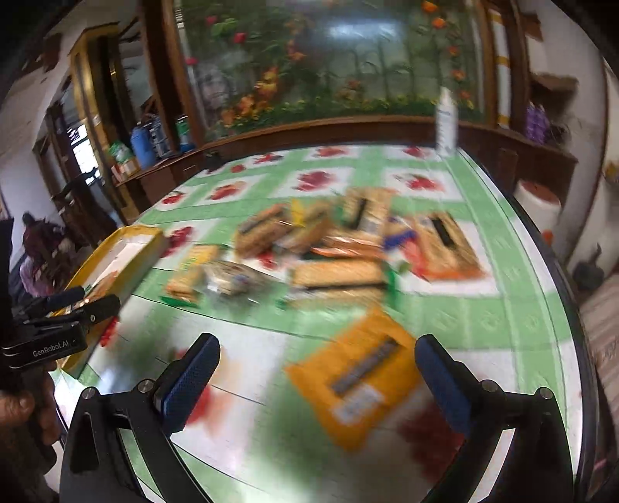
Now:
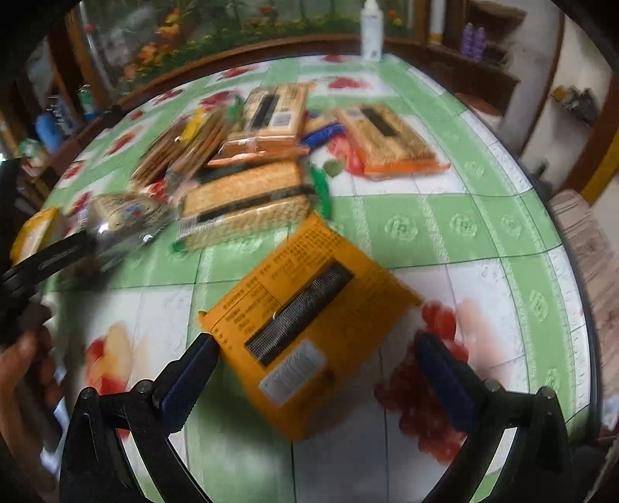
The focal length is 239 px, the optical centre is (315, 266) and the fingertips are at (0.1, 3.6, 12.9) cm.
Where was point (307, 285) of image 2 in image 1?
[371, 351]
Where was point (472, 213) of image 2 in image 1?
[500, 313]
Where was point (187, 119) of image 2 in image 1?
[292, 206]
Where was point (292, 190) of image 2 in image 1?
[372, 284]
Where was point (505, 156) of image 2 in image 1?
[541, 261]
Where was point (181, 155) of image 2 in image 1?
[287, 234]
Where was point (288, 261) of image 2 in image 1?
[359, 335]
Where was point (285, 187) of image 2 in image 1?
[367, 280]
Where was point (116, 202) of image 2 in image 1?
[226, 269]
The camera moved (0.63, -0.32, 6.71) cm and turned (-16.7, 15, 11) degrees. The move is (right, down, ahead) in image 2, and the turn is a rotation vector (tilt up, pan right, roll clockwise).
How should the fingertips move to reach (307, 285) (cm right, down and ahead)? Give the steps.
In image 1: (371, 351)
Lens distortion: too large to triangulate
Estimated depth: about 11.2 cm
Right of the camera = (x - centre x) * depth / focal length = (307 - 315) * 11.2 / 239 = -0.4 cm
Down from the camera = (y - centre y) * depth / focal length = (285 - 266) * 11.2 / 239 = 0.9 cm
From the fingertips = (right, down, depth) - fingertips = (-0.4, 0.9, 11.2) - (0.1, 3.6, 12.9) = (-0.5, -2.7, -1.7) cm
Is that point where the fingertips would close? no
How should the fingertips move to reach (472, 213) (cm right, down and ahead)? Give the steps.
In image 1: (500, 313)
Lens distortion: too large to triangulate
Estimated depth: about 15.1 cm
Right of the camera: about 12.1 cm
Down from the camera: about -4.1 cm
From the fingertips = (right, down, depth) - fingertips = (12.1, -4.1, 15.1) - (0.1, 3.6, 12.9) = (12.0, -7.7, 2.2) cm
Is that point where the fingertips would close? no
